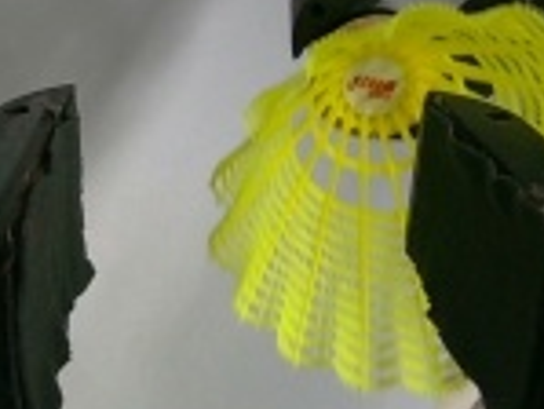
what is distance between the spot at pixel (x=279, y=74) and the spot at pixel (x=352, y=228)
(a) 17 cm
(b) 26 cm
(a) 17 cm
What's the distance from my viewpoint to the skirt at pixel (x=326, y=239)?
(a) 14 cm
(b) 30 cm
(a) 14 cm
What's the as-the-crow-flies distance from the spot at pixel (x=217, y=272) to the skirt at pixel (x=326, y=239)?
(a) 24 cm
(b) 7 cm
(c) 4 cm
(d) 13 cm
(d) 13 cm
